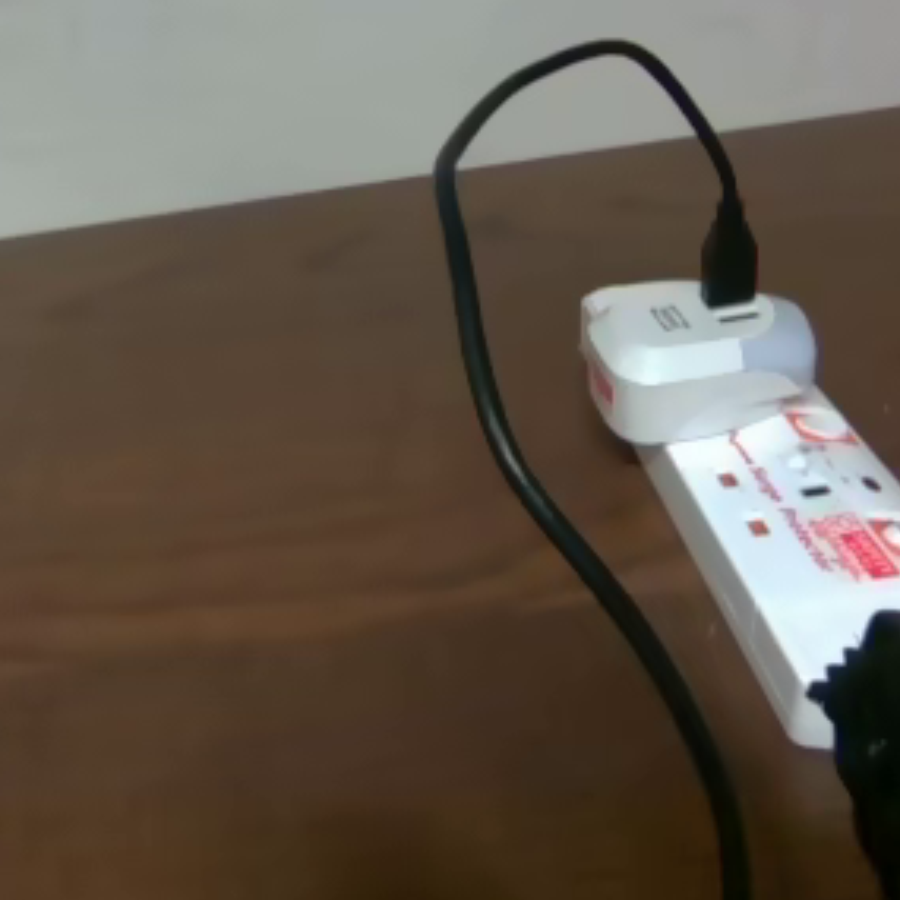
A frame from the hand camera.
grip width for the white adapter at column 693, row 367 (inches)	2.9
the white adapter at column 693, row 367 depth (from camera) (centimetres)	33.0
